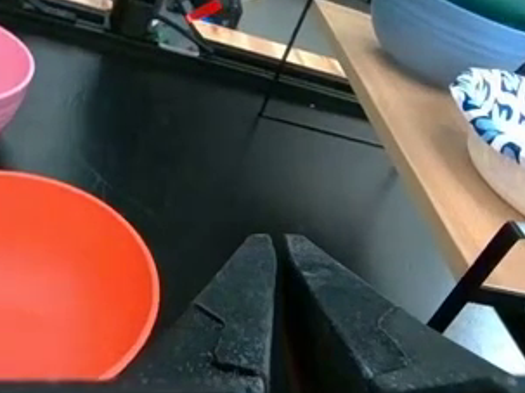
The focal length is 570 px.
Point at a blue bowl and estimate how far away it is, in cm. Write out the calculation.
Position in the image: (435, 35)
Opposite edges: (372, 0), (516, 69)
Apparent span = sqrt((516 - 372)^2 + (69 - 0)^2) = 160 px
Physical span: about 12.9 cm
Depth = focal length * physical span / apparent span = 570 * 12.9 / 160 = 46.0 cm
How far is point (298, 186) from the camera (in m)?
0.556
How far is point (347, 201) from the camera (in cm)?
56.2
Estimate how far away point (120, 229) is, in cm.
32.2
